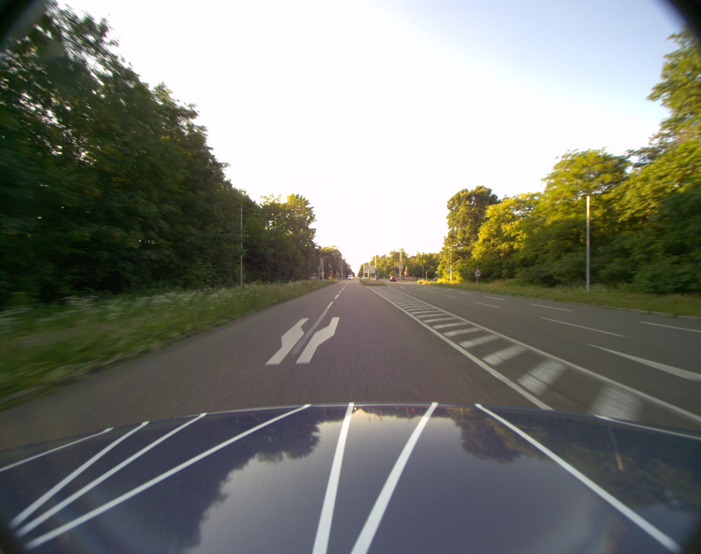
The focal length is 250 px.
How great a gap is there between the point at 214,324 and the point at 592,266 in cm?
2921

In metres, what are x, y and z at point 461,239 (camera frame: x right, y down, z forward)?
(23.58, -8.58, 52.80)

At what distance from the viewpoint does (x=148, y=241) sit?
14487 mm

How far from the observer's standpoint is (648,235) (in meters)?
18.9

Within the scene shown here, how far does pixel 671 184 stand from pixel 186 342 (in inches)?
1190

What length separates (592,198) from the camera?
2377cm

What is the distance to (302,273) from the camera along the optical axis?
44.9 metres

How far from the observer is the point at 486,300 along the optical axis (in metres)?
17.8

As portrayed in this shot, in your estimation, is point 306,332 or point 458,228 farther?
point 458,228

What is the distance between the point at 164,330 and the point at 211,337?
3.90 feet

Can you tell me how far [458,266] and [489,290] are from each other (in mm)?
24919

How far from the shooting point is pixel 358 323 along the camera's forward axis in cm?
861

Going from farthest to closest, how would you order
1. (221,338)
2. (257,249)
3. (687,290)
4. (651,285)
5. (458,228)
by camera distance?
(458,228)
(257,249)
(651,285)
(687,290)
(221,338)

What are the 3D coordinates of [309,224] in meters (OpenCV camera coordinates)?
(-8.68, -11.27, 50.14)

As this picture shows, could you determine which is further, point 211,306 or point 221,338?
point 211,306

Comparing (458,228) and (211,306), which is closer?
(211,306)

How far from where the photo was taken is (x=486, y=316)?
404 inches

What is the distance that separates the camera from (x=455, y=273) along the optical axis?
2097 inches

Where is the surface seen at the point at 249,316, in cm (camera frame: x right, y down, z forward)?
(-452, 162, 1091)

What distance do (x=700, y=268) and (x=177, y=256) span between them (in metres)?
31.8

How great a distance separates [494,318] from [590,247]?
24.6 m

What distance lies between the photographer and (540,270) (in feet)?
90.1

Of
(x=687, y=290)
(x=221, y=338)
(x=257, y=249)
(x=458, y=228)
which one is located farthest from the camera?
(x=458, y=228)
